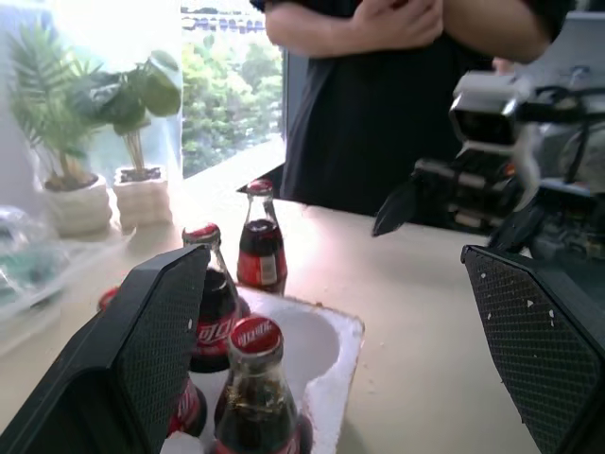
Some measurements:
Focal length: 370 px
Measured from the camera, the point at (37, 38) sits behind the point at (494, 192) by ten inches.
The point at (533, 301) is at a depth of three inches.
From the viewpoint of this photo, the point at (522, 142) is ten inches away.
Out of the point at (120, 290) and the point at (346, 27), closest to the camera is the point at (120, 290).
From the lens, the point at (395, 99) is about twenty-six inches away.
